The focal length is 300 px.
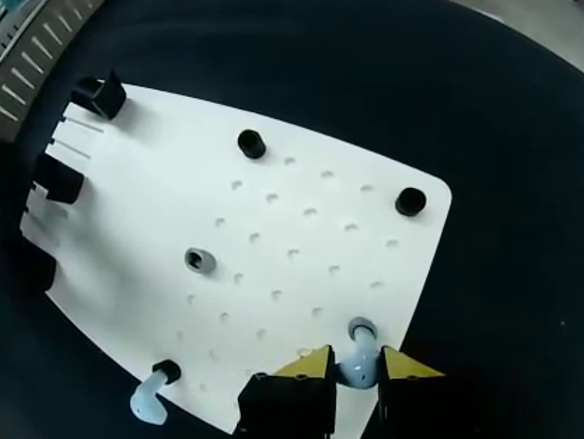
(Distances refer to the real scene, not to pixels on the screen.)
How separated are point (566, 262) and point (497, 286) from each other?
0.178ft

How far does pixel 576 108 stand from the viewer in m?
0.132

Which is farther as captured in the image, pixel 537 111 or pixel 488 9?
pixel 488 9

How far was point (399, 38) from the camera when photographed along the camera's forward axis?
16.2cm

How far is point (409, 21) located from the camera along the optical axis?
0.540ft

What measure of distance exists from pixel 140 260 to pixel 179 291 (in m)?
0.031

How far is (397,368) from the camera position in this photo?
8.3cm

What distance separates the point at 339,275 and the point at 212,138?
9.8 centimetres

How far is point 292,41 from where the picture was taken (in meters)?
0.172

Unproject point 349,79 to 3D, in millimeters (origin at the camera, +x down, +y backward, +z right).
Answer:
(-83, -158, 30)

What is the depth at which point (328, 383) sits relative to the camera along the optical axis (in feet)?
0.265

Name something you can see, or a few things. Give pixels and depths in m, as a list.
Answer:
- half-hidden earbud (359,373): 0.096 m

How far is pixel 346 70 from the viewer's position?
160mm

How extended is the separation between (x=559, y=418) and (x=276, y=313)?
18.8cm

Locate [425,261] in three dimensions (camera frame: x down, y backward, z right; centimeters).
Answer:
(1.9, -12.3, 6.0)

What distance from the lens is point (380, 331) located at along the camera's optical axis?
120 millimetres

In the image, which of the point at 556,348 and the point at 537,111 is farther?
the point at 537,111

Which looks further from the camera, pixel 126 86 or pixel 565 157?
pixel 126 86
